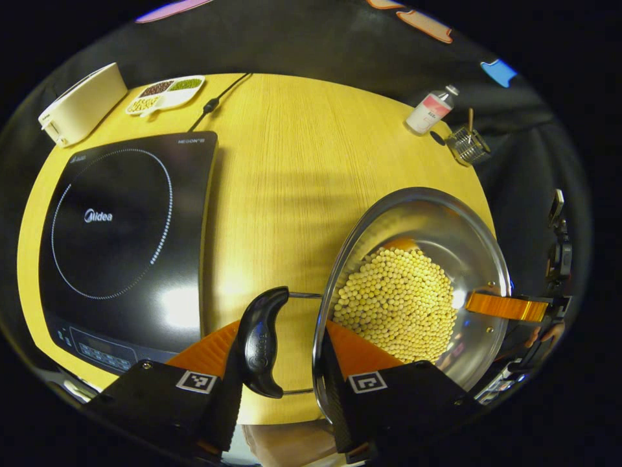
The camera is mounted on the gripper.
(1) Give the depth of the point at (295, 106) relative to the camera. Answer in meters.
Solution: 0.302 m or so.
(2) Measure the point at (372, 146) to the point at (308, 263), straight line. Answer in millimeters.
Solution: Roughly 250 mm.
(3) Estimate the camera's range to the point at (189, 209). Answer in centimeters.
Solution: 17.4 cm from the camera.
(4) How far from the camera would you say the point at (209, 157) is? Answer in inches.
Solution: Roughly 7.5 in.
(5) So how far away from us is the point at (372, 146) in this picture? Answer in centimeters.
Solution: The camera is 31.6 cm from the point at (372, 146).
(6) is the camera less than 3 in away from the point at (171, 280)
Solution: no
